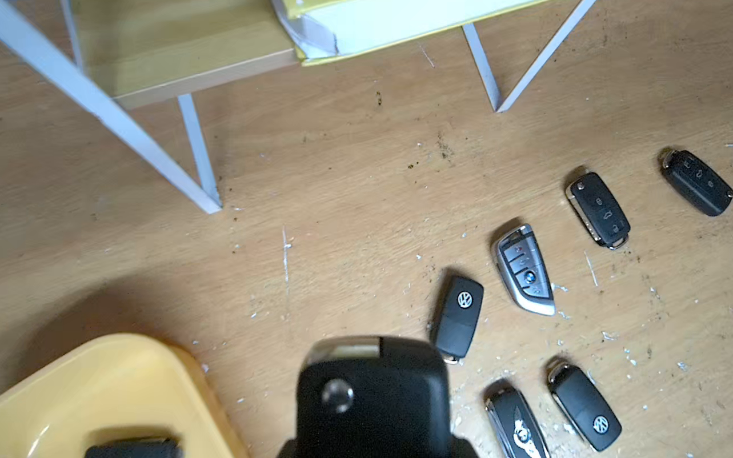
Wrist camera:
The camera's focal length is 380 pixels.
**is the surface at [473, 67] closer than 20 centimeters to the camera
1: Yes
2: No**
2

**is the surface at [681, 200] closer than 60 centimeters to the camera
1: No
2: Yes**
2

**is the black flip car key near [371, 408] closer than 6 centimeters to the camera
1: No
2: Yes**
1

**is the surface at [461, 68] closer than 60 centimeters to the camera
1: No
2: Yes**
2

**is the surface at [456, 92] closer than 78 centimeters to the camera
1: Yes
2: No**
1

